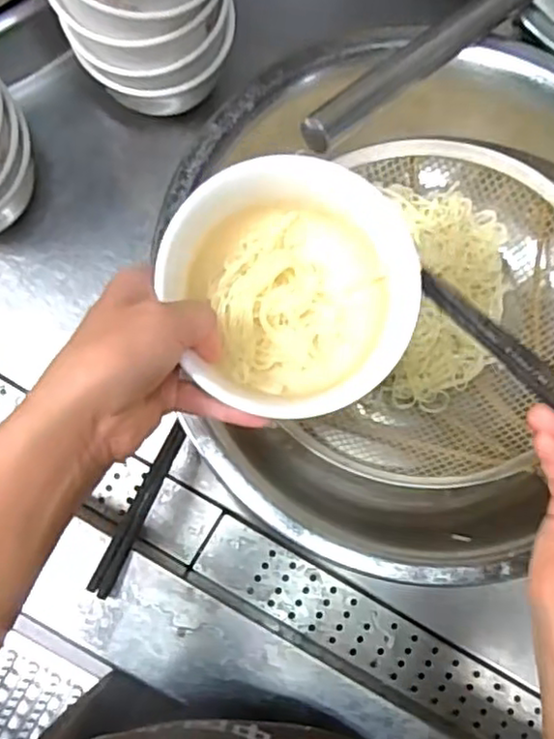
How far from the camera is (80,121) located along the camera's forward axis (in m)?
0.62

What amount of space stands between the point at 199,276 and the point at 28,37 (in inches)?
16.49

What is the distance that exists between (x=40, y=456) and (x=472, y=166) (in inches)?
17.88

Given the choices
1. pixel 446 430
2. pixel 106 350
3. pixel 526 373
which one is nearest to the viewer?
pixel 106 350

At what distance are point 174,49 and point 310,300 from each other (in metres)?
0.25

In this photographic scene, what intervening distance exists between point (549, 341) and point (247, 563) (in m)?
0.30

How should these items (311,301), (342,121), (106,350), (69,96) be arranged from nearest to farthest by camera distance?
(106,350), (311,301), (342,121), (69,96)

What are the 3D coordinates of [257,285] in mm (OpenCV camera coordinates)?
(-10, -45, 382)

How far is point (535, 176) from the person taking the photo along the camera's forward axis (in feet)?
1.84

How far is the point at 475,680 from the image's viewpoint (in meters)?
0.54

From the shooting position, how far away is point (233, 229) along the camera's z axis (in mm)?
375

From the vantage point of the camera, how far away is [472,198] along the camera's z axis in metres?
0.58

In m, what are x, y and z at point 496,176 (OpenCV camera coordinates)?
(0.186, -0.160, 0.581)

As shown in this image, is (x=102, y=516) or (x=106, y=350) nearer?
(x=106, y=350)

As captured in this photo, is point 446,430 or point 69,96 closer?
point 446,430

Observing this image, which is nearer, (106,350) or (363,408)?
(106,350)

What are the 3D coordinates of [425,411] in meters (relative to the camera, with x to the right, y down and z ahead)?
(0.121, 0.036, 0.542)

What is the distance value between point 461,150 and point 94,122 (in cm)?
32.0

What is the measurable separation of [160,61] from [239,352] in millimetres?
273

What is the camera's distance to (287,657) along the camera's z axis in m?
0.49

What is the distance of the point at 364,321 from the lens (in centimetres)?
38.8

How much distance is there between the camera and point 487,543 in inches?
18.00

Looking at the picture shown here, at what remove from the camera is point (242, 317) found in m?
0.38
